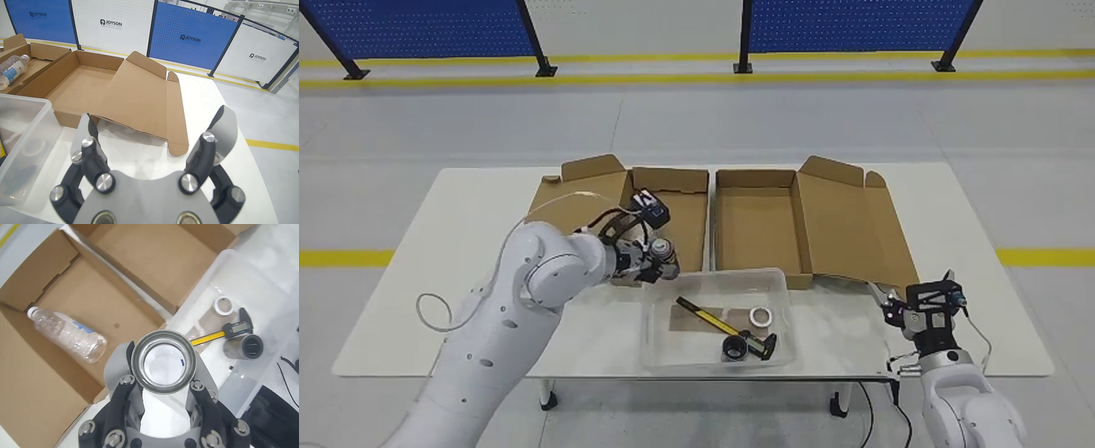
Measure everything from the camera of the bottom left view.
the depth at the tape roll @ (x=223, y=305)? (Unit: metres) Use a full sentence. In this image, the depth of the tape roll @ (x=223, y=305) is roughly 0.317 metres.
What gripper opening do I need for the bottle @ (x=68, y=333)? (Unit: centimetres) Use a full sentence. The real-world width of the bottle @ (x=68, y=333) is close to 6.3 centimetres.
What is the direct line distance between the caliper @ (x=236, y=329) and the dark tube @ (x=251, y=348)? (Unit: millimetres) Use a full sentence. A string stretched from the caliper @ (x=236, y=329) to the dark tube @ (x=251, y=348) would measure 62 millimetres.
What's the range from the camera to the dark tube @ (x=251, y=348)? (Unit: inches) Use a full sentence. The distance from the camera to the dark tube @ (x=251, y=348) is 10.4 inches.
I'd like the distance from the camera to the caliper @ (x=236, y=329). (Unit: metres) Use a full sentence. The z-distance from the camera to the caliper @ (x=236, y=329) is 0.304 metres.
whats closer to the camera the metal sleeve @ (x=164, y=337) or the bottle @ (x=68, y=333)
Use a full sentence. Comparing the metal sleeve @ (x=164, y=337) with the bottle @ (x=68, y=333), the nearer to the camera is the metal sleeve.
